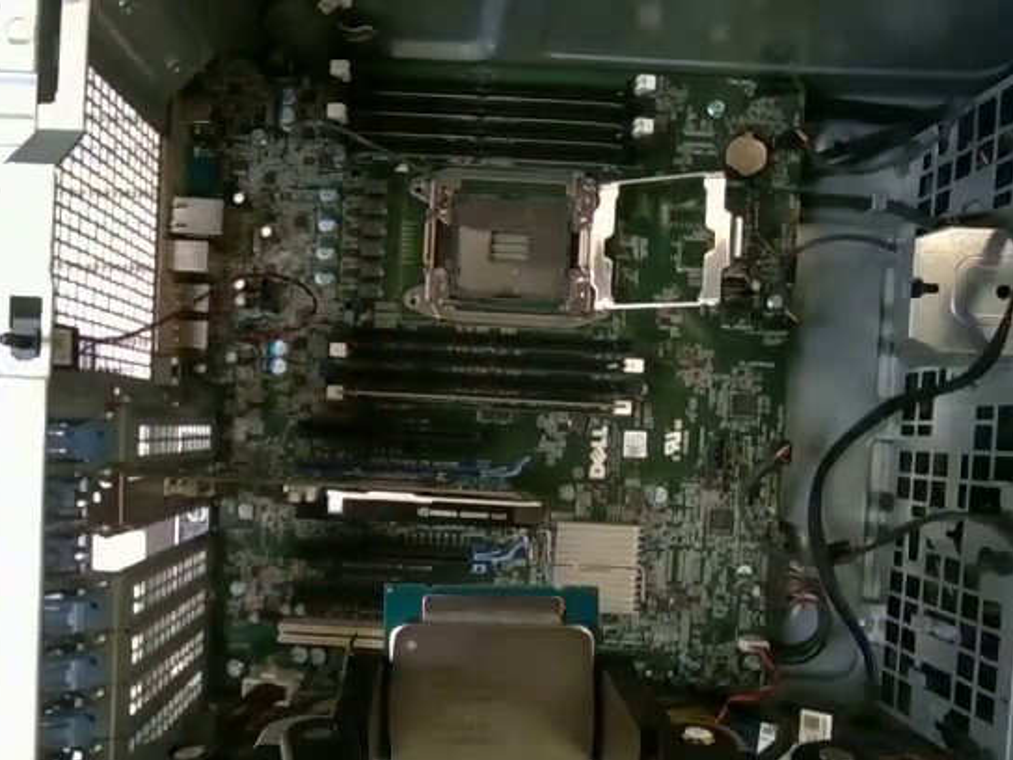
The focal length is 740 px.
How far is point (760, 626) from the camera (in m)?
0.37
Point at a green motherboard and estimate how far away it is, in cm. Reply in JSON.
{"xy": [516, 377], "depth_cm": 37.0}
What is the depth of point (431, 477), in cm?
37.2
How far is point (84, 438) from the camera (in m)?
0.26
